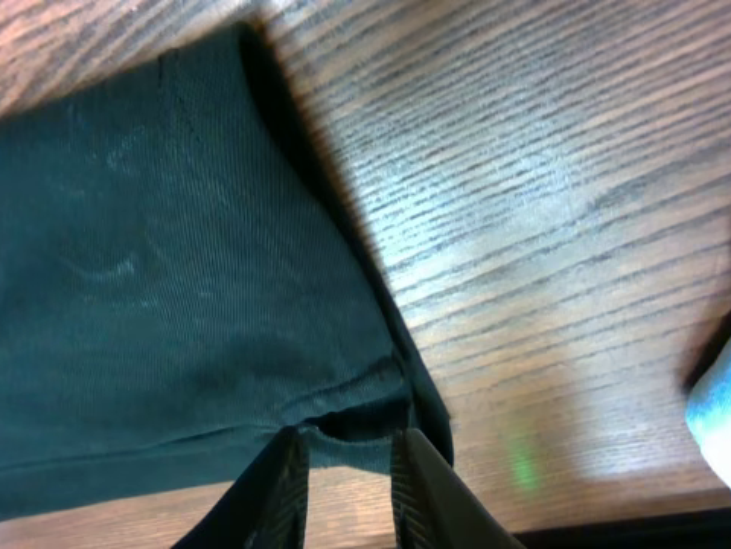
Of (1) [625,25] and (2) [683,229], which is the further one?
(2) [683,229]

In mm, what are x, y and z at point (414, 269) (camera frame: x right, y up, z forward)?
(15, 2, 150)

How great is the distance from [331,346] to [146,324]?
0.06 m

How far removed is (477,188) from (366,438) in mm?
97

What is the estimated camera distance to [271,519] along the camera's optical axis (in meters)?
0.07

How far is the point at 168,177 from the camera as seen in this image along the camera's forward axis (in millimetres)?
115

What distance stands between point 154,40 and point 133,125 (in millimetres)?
20

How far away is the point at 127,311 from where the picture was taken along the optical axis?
0.15 m

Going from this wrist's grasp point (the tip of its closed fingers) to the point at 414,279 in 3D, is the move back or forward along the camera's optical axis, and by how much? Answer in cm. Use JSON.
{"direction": "forward", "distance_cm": 5.8}

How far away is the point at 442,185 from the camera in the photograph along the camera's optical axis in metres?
0.13

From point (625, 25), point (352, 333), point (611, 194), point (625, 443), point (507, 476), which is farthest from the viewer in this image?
point (507, 476)

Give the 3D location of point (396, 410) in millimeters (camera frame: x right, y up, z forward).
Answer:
(11, -47, 170)

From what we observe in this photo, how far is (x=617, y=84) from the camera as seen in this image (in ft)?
0.36

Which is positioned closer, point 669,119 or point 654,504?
point 669,119

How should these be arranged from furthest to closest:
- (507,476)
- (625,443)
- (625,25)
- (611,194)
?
1. (507,476)
2. (625,443)
3. (611,194)
4. (625,25)

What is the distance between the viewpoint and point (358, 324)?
0.485ft

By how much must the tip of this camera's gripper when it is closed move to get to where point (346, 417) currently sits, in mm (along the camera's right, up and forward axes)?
(-3, -15, 76)

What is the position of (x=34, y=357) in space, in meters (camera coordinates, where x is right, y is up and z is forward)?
(-0.113, -0.028, 0.164)

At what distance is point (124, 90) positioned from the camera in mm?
109

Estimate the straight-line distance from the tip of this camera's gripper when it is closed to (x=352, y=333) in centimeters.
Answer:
5.7

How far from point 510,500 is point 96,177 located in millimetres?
230

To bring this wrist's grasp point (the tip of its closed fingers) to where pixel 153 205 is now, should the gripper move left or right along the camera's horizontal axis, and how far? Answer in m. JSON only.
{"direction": "left", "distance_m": 0.049}

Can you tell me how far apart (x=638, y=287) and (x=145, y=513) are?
28.7 cm

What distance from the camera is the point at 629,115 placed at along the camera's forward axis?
11.5 centimetres

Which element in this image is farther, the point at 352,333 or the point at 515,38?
the point at 352,333

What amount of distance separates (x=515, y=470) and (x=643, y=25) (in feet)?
0.61

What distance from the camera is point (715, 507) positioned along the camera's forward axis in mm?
235
